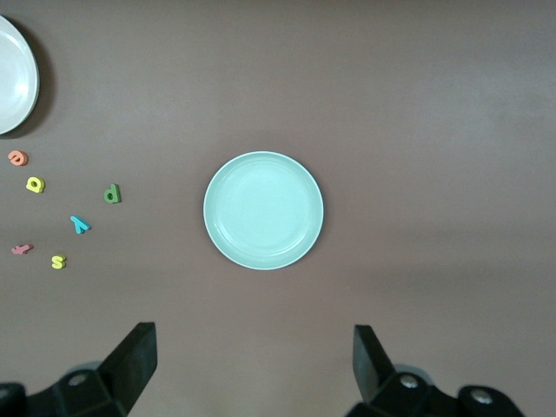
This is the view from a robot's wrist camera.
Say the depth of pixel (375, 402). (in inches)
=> 3.7
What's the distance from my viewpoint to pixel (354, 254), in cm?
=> 58.1
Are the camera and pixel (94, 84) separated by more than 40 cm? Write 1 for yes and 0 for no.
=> 1
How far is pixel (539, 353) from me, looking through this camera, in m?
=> 0.593
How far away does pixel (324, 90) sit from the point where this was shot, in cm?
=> 53.9
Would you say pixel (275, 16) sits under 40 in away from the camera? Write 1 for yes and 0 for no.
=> 1
